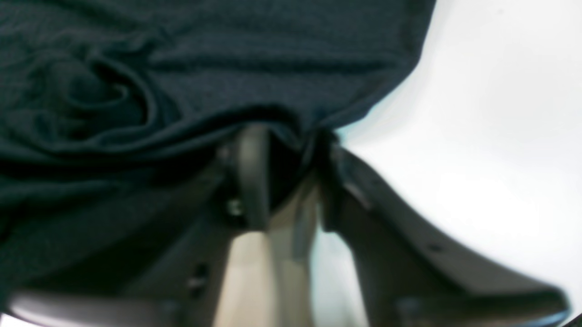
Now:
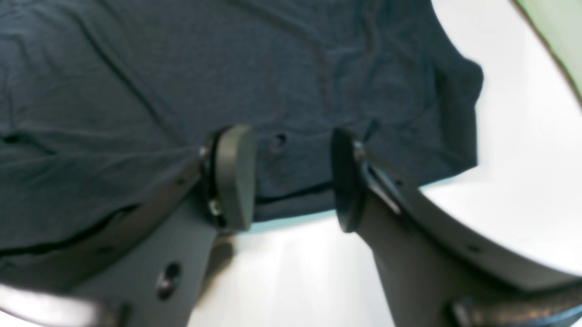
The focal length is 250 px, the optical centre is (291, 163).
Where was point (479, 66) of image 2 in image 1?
out of view
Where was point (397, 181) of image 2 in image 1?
on the gripper
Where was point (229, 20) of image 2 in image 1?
out of view
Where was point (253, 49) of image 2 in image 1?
out of view
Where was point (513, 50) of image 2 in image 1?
out of view
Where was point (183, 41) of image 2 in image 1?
out of view
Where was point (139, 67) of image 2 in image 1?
out of view
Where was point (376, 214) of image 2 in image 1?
on the gripper
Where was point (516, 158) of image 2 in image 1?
out of view
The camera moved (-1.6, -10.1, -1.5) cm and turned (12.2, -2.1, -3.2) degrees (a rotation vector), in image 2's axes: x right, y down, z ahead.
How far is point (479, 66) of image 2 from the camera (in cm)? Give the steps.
In image 1: out of view, so can't triangulate
Depth by eye ≈ 21.6 cm
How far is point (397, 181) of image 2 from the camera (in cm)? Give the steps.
In image 1: it moves with the camera, so can't triangulate
Depth by eye ≈ 7.9 cm
